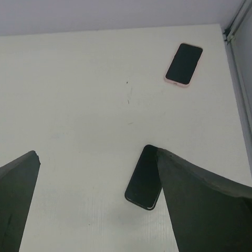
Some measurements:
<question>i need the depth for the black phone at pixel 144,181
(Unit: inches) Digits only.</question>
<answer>19.6</answer>
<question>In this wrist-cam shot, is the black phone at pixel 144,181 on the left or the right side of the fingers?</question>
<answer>right</answer>
